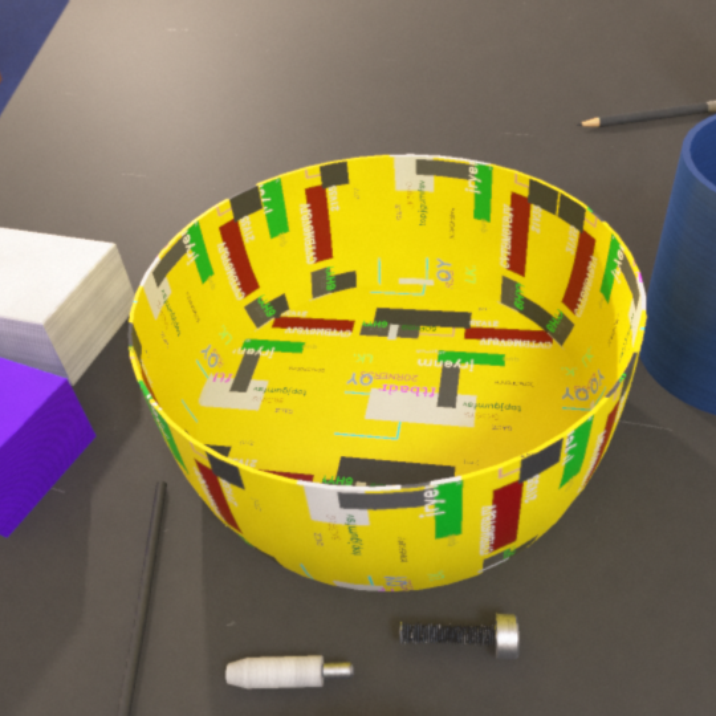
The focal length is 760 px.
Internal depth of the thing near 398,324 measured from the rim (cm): 7.4
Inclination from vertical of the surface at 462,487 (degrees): 0
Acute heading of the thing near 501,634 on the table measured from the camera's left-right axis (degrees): 4
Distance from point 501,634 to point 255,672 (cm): 8.8
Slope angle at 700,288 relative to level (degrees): 90
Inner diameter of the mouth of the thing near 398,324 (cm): 20.0
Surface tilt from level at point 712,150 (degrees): 90
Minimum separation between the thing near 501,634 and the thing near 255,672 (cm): 1.9
